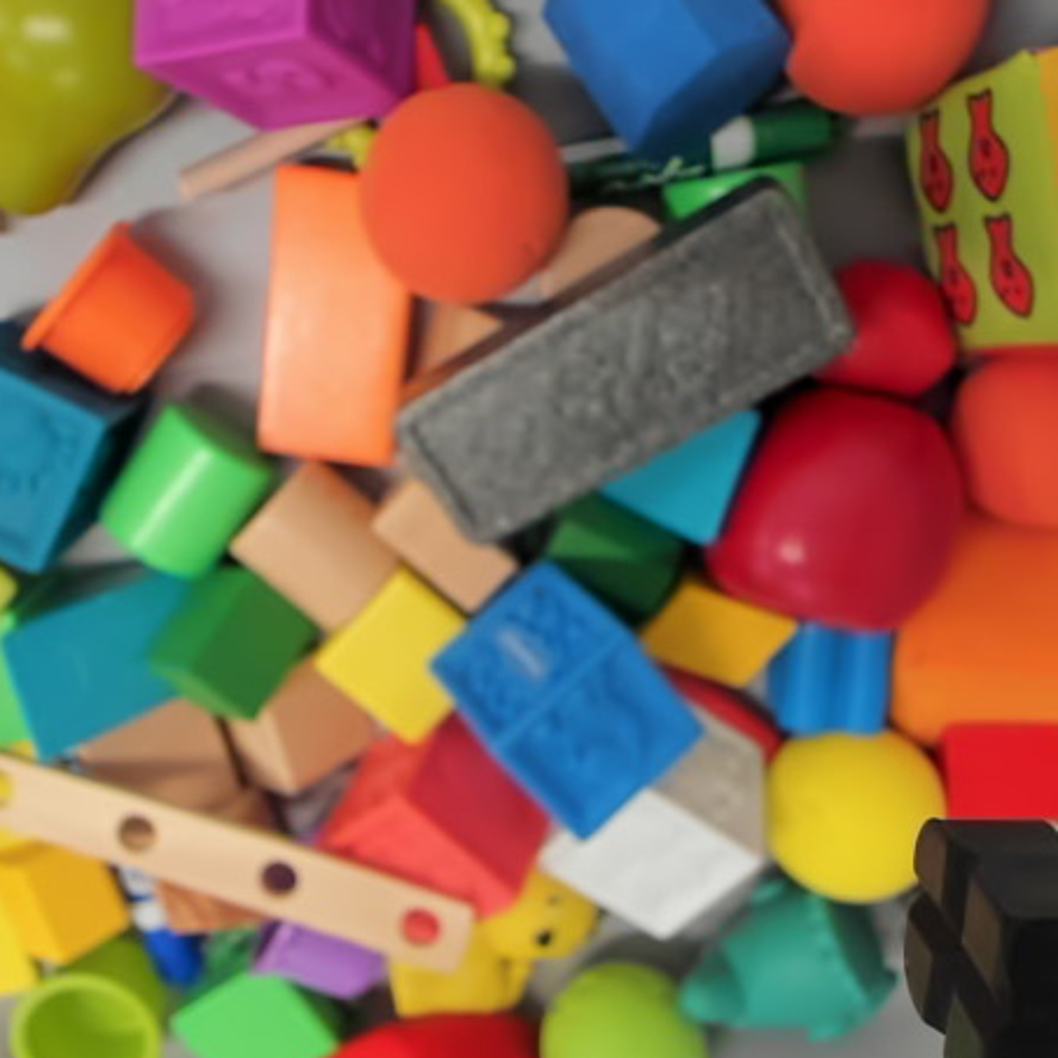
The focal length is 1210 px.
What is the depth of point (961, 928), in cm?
10.5
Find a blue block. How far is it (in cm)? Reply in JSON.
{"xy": [559, 690], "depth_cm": 34.2}
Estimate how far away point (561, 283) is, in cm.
35.0
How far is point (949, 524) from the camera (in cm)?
36.5
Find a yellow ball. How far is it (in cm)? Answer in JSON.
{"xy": [855, 799], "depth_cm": 40.0}
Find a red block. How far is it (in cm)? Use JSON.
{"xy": [428, 813], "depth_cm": 37.3}
